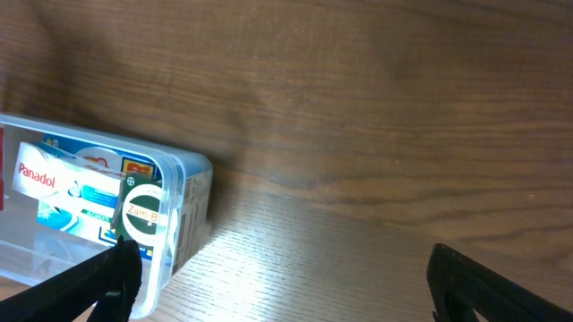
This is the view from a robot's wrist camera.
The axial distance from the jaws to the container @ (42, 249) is 18.2 centimeters.
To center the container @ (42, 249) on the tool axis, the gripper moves 27.7 centimeters left and 15.9 centimeters down.
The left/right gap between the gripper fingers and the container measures 27.7 centimeters left.
